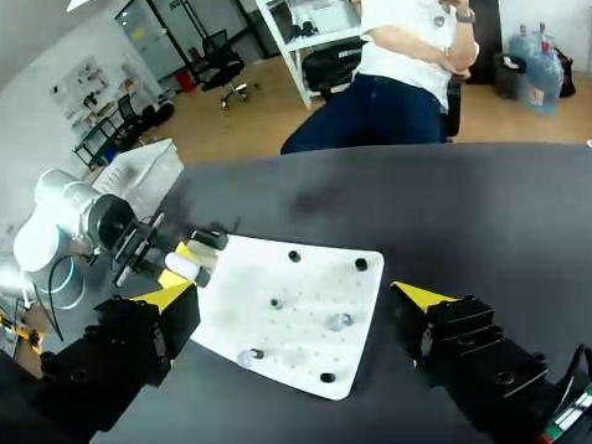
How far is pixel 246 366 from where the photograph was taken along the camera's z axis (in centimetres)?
22.1

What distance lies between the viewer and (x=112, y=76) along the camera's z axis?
2942 millimetres

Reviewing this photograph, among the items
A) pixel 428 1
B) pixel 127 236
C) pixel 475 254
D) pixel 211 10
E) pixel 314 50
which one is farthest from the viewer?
pixel 211 10

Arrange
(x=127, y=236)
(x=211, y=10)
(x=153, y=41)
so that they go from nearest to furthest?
(x=127, y=236), (x=211, y=10), (x=153, y=41)

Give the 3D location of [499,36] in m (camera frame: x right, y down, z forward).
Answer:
(1.411, -1.231, 1.039)

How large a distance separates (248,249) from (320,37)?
166.2 cm

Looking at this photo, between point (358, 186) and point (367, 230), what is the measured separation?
0.073 m

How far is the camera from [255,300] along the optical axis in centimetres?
29.7

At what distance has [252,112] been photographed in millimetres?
2377

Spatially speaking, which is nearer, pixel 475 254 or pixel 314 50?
pixel 475 254

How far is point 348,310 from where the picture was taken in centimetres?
24.9

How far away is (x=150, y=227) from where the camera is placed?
0.345m

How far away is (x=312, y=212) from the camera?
0.351 m

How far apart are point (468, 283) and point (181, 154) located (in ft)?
8.938

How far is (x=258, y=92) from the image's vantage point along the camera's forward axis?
264.2cm

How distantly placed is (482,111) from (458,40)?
909mm

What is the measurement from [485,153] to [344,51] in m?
1.768

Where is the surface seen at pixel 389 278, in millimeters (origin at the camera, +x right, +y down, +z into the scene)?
(96, 60, 257)

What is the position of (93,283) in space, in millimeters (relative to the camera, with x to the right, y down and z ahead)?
(-470, 157, 469)

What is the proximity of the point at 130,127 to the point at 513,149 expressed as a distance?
368.5cm

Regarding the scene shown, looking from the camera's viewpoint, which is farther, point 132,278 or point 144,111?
point 144,111

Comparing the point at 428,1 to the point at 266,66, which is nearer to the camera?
the point at 428,1

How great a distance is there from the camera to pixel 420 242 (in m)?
0.264
